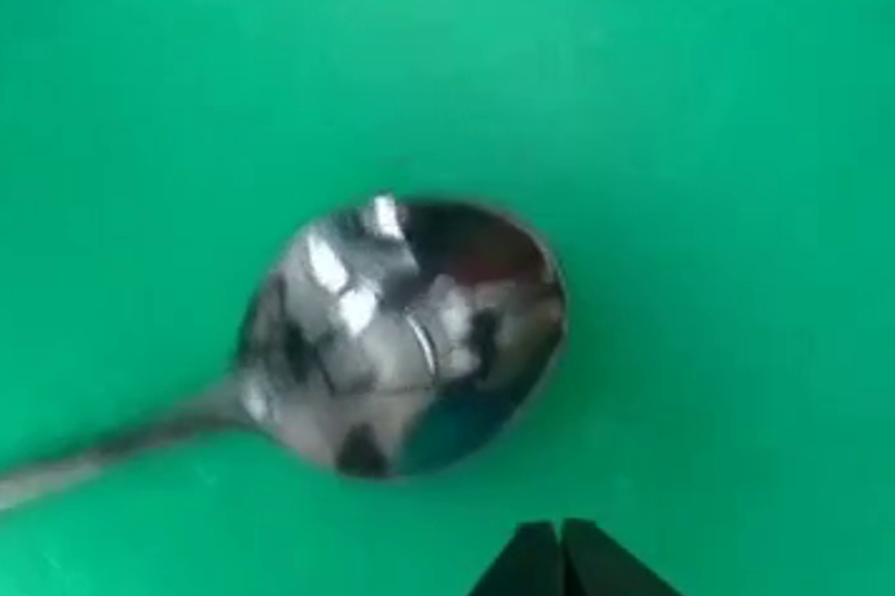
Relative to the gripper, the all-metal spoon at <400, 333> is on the left.
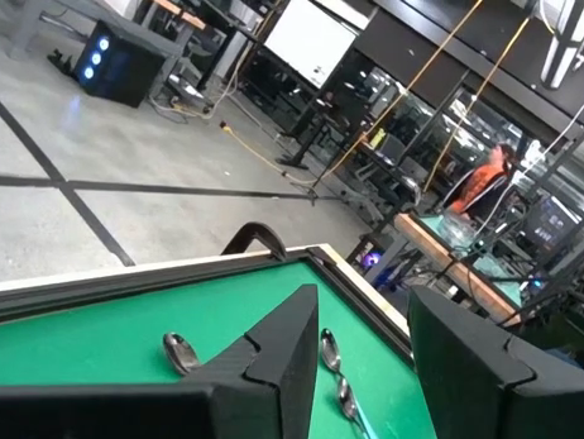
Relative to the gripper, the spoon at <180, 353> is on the left.
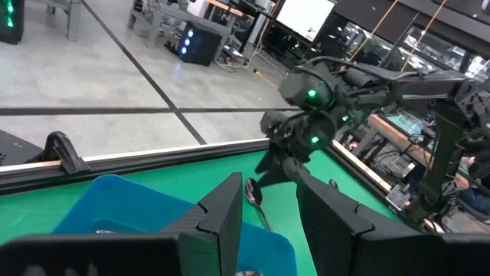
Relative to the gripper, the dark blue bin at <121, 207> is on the left.
